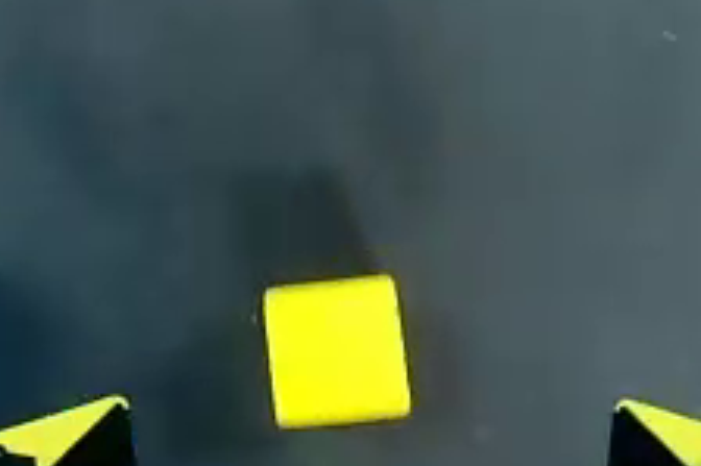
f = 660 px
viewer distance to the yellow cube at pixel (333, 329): 0.141 meters.
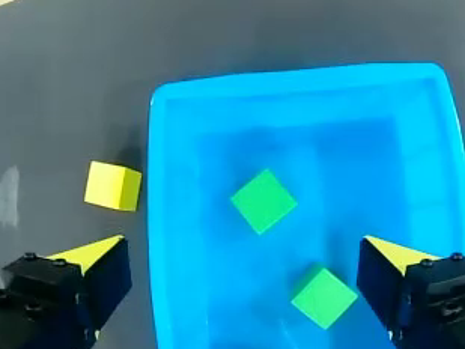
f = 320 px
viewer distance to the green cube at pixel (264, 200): 0.183 meters.
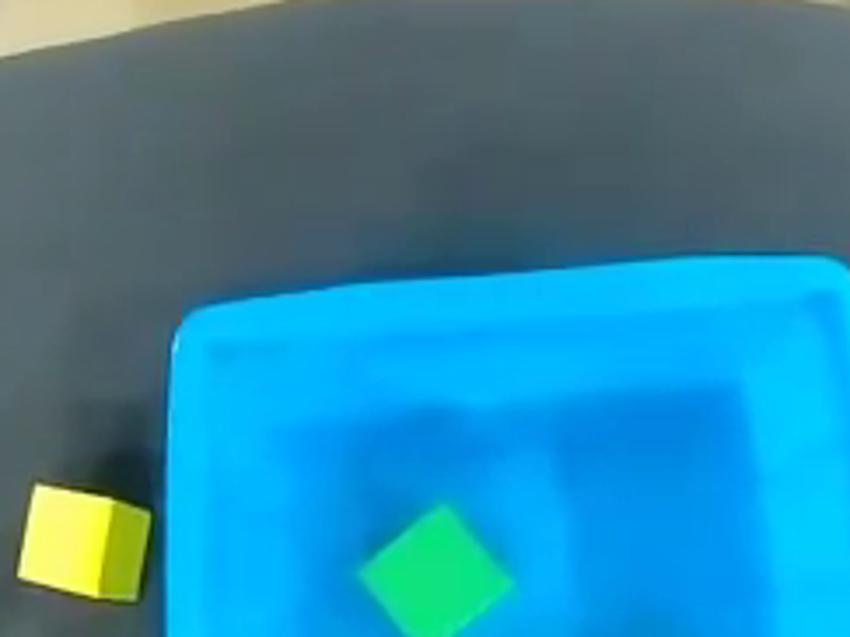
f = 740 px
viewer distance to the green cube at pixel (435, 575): 0.183 meters.
